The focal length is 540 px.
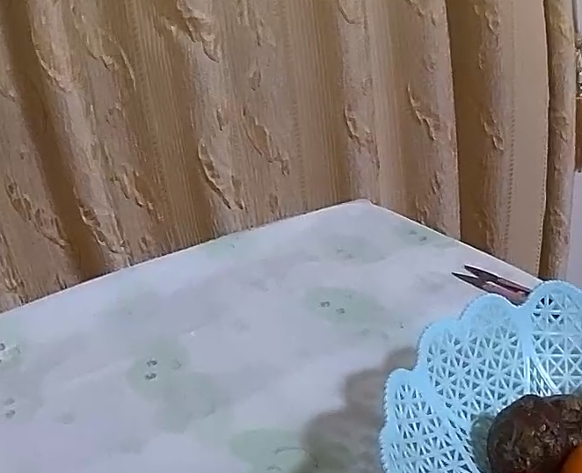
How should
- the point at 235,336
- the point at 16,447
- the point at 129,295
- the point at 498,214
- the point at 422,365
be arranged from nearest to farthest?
the point at 422,365, the point at 16,447, the point at 235,336, the point at 129,295, the point at 498,214

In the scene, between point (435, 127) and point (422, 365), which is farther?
point (435, 127)

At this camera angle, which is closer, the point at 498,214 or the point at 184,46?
the point at 184,46

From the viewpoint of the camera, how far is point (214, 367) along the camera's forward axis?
0.339 metres

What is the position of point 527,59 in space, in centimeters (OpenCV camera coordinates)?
(38.6, -31.4, 81.7)

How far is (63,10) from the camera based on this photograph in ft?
1.661

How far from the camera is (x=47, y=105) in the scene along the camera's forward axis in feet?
1.792

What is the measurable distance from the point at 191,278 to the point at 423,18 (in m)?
0.543

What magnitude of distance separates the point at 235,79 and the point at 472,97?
0.387m

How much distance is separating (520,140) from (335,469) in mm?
770

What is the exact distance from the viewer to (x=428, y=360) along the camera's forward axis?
239mm

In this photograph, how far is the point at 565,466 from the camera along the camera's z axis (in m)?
0.188

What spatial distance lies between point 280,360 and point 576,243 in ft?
4.072

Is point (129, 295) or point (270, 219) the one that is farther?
point (270, 219)

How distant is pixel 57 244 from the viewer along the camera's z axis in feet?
2.264

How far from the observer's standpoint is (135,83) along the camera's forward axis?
66.7cm

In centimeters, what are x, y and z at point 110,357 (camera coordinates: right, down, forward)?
(-13.0, 8.2, 36.5)

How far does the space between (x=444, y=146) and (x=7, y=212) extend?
63.8cm

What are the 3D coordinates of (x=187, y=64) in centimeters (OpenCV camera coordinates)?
(-11.9, -20.5, 60.7)

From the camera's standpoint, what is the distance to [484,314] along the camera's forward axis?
262 millimetres

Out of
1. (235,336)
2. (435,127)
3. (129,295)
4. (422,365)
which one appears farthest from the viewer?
(435,127)

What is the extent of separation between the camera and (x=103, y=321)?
1.360 feet

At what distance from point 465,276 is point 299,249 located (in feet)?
0.493
